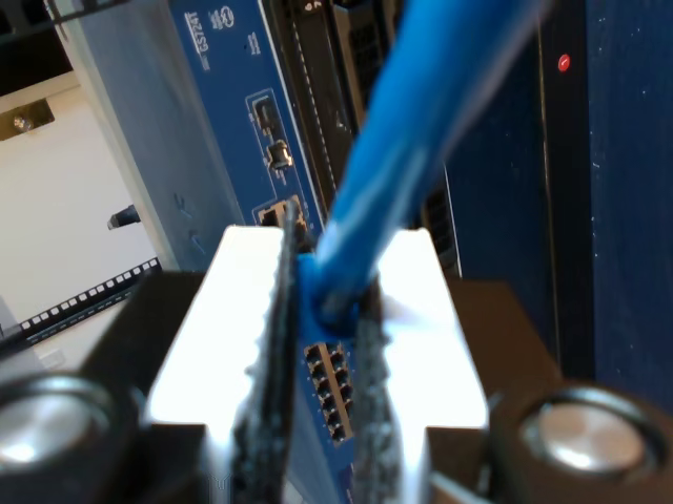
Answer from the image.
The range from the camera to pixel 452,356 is 3.0 inches.
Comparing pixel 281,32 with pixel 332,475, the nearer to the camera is pixel 281,32.
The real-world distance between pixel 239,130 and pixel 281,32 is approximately 2.1 inches.
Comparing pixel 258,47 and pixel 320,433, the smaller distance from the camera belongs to pixel 258,47.
